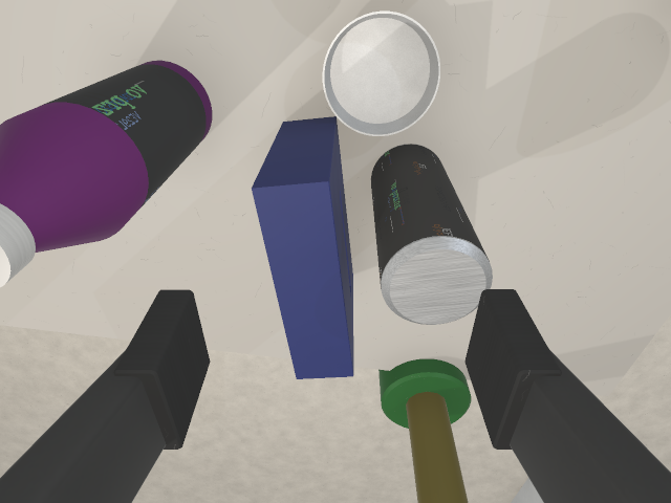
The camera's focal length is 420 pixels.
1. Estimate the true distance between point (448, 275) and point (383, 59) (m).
0.151
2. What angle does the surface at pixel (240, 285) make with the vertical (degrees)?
90
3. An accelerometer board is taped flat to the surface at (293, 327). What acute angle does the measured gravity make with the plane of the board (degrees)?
90
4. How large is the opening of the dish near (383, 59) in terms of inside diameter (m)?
0.069
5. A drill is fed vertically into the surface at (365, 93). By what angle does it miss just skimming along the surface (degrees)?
90
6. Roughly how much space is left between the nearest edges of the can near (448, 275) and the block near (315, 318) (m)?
0.020
